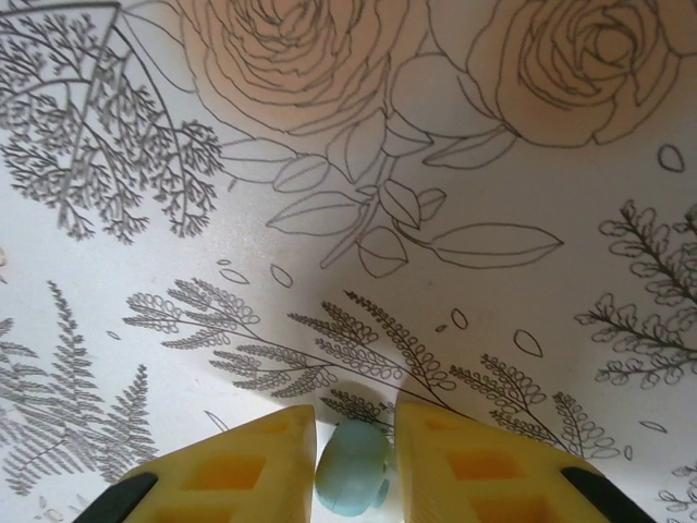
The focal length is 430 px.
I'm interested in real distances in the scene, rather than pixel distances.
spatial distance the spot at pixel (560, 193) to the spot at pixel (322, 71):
4.1 cm.
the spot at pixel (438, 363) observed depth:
8.4 cm.
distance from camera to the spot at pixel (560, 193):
6.5 cm.
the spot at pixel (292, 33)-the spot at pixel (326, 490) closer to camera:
The spot at pixel (292, 33).
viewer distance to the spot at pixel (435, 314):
7.9 cm.
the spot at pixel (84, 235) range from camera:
9.0 cm.
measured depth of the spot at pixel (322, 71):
6.5 cm.
